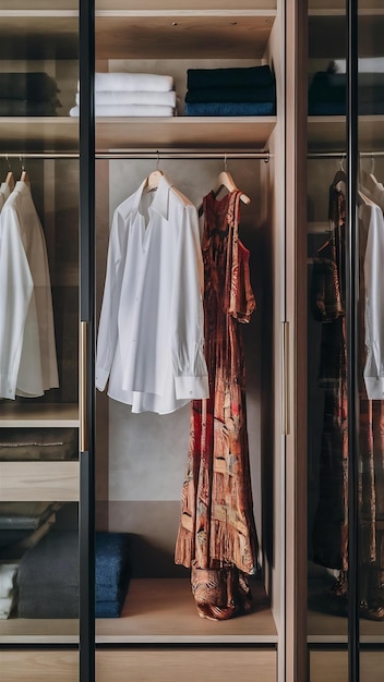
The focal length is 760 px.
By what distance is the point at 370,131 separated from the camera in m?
1.36

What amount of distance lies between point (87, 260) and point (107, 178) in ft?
2.98

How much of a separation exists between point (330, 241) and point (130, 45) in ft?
4.48

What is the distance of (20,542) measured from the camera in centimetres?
203

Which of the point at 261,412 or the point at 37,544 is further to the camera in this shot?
the point at 261,412

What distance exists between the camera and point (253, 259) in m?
2.85

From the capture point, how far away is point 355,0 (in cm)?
149

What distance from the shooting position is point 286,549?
86.5 inches

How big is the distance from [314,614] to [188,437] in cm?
113

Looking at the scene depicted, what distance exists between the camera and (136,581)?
2.80 meters

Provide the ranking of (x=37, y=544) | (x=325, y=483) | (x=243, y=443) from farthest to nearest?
1. (x=243, y=443)
2. (x=37, y=544)
3. (x=325, y=483)

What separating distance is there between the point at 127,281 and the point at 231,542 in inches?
35.7

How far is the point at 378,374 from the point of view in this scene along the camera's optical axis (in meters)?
1.37

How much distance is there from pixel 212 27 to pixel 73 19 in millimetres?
591

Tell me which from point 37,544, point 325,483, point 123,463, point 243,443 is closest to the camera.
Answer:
point 325,483

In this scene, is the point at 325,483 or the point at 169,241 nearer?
the point at 325,483

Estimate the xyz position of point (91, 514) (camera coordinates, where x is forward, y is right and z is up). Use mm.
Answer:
(2062, -274, -472)

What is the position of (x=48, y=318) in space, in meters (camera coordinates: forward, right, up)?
(2.04, -0.39, 0.06)

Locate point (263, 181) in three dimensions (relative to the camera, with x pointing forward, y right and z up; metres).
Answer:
(2.80, 0.26, 0.59)

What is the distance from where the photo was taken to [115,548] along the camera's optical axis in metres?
2.60

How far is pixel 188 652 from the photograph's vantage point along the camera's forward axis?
7.45 feet

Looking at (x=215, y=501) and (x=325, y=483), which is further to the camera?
(x=215, y=501)

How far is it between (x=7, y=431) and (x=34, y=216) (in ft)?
1.92
